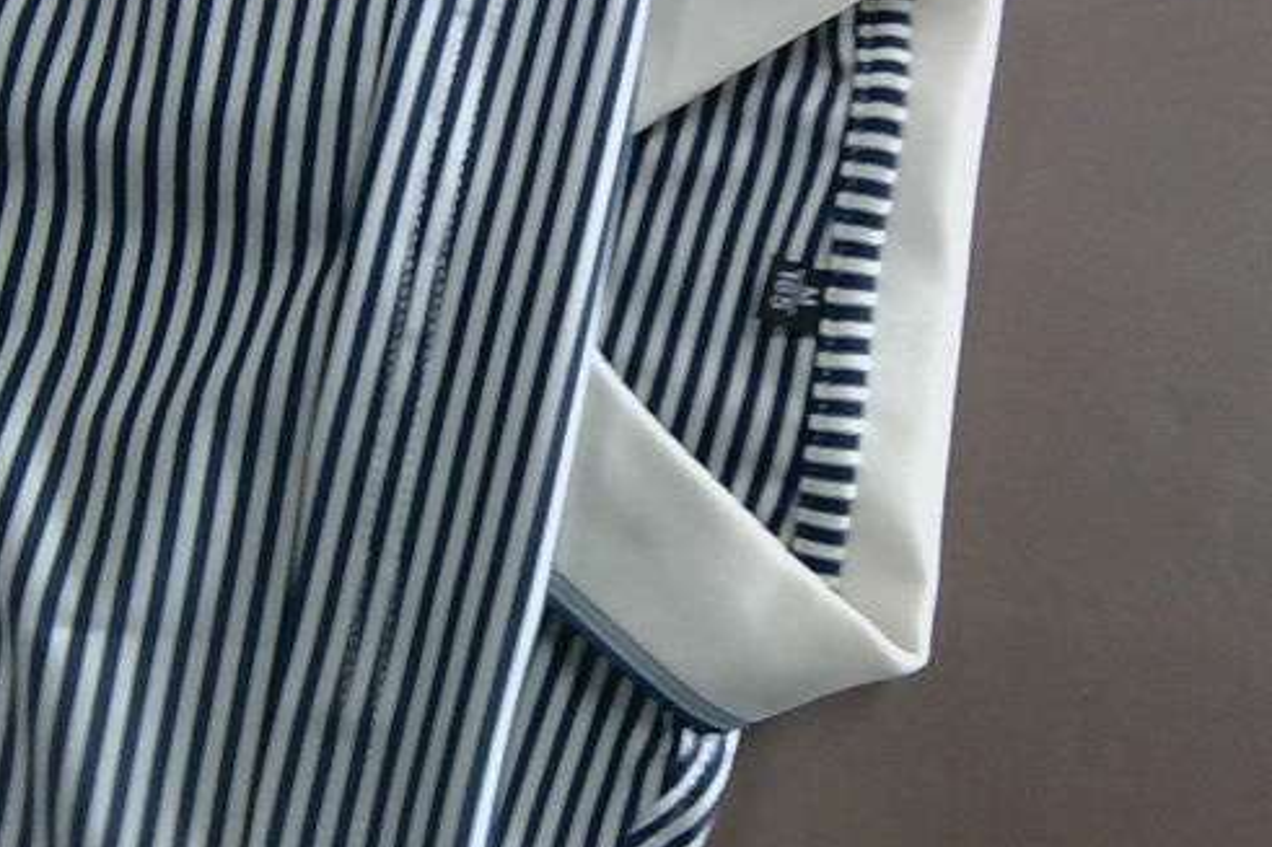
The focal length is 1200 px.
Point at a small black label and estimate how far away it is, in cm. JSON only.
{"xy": [794, 296], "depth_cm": 24.2}
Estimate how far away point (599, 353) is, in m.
0.232
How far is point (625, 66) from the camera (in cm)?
23.3
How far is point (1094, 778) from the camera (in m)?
0.243
